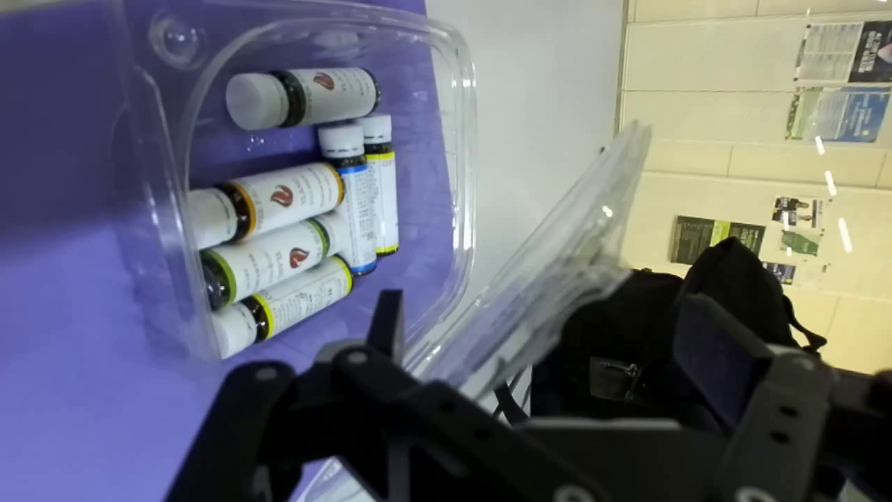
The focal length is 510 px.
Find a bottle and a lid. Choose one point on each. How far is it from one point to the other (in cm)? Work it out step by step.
Bottle: pixel (286, 98), depth ≈ 20.8 cm
Lid: pixel (255, 91), depth ≈ 19.8 cm
Gap across the image ≈ 0.9 cm
Depth gap = 20.8 − 19.8 = 1.0 cm
Total distance = √(gap across the image² + depth gap²) = √(0.9² + 1.0²) = 1.3 cm
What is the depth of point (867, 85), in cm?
340.1
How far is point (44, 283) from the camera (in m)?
0.165
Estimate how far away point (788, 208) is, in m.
4.002
